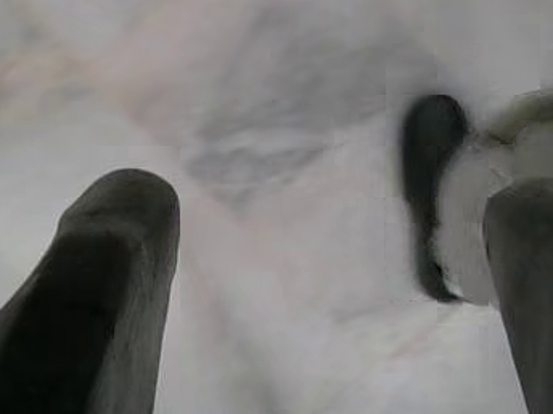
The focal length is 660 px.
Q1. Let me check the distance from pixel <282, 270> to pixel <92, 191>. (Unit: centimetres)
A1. around 51.7 centimetres

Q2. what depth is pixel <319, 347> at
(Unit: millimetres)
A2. around 622 millimetres

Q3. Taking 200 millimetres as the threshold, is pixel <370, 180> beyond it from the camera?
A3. yes

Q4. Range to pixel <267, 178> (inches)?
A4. around 23.5 inches

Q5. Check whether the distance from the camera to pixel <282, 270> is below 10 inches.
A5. no

